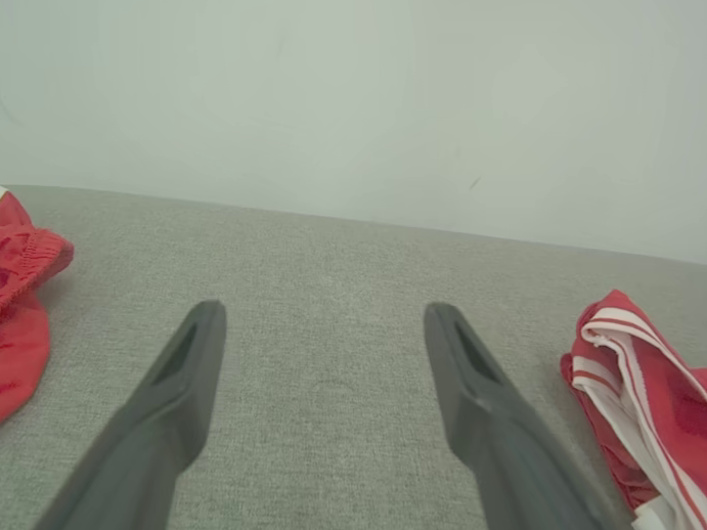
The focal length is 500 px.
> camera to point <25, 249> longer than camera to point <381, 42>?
nope
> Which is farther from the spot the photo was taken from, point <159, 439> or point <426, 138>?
point <426, 138>
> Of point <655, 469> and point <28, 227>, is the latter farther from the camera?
yep
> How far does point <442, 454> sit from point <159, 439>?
18.4 centimeters
